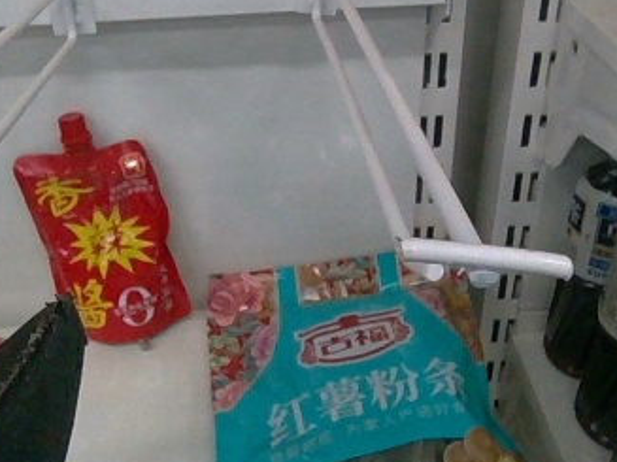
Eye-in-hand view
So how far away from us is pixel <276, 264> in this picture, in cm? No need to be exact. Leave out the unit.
60
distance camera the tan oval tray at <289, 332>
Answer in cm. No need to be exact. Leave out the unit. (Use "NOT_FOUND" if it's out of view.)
NOT_FOUND
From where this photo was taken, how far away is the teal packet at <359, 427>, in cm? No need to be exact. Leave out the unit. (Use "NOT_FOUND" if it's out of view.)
45
